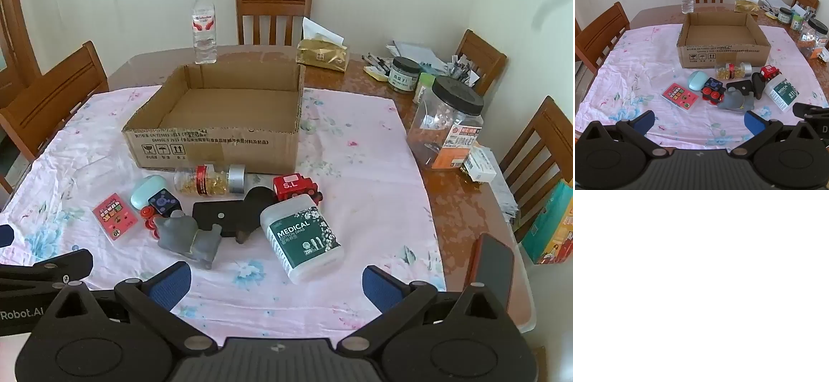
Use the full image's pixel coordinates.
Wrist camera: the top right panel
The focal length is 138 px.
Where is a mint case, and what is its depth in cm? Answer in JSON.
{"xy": [698, 80], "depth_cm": 33.2}
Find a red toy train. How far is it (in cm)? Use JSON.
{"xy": [769, 71], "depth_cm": 33.4}
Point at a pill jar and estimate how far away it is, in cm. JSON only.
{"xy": [733, 70], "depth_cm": 32.6}
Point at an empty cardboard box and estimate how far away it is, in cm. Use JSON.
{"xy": [723, 56], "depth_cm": 35.1}
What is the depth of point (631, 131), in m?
0.074
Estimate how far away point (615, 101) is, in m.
0.319
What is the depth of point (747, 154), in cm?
5.6
